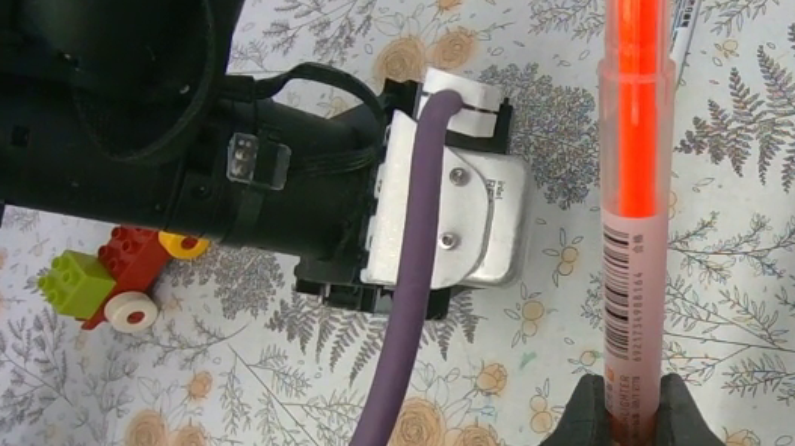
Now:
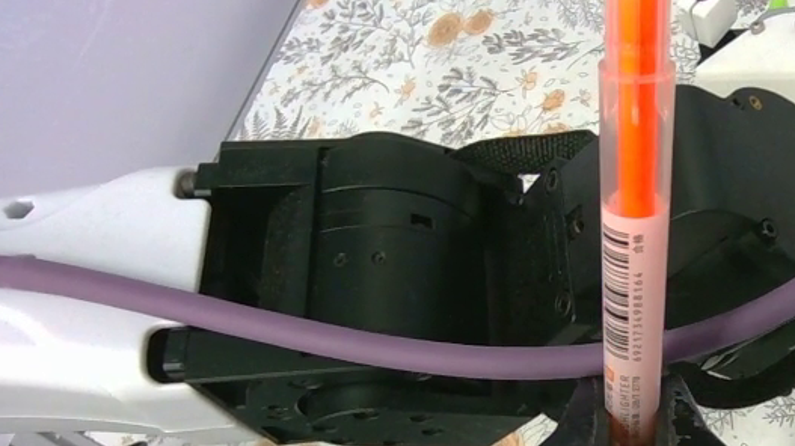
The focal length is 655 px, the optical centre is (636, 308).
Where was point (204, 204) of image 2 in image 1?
out of view
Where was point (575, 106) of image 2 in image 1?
[478, 4]
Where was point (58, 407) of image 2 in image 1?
out of view
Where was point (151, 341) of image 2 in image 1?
moved
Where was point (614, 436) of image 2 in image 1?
on the gripper
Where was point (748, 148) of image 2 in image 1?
moved
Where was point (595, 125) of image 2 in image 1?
[504, 29]
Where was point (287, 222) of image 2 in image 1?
moved
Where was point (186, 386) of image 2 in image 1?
out of view
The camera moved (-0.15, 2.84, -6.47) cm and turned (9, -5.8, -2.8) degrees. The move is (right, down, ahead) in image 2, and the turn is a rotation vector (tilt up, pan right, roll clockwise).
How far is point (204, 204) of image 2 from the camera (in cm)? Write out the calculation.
Same point in image 1: out of view, so can't triangulate
Depth ~ 15.8 cm
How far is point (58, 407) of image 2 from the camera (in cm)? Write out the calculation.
Same point in image 1: out of view, so can't triangulate
Depth ~ 15.5 cm
